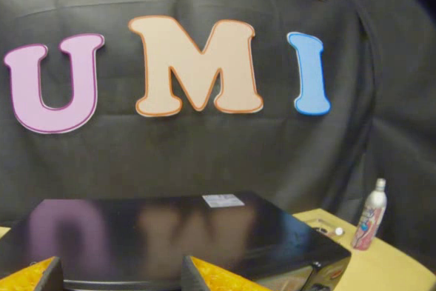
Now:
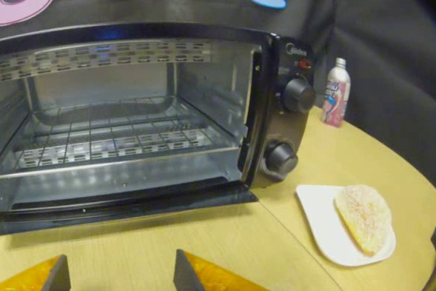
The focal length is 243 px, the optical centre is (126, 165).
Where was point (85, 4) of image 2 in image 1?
[127, 122]
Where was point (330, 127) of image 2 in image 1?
[358, 252]
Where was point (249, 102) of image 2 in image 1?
out of view
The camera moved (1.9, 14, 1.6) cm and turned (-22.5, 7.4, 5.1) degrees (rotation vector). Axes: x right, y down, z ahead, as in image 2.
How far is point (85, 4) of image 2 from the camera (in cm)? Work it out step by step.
Match in image 1: (127, 122)
Lens distortion: too large to triangulate
Estimated depth ≈ 49.3 cm
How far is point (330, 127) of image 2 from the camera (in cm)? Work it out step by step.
Match in image 1: (358, 252)
Lens distortion: too large to triangulate
Estimated depth ≈ 42.7 cm
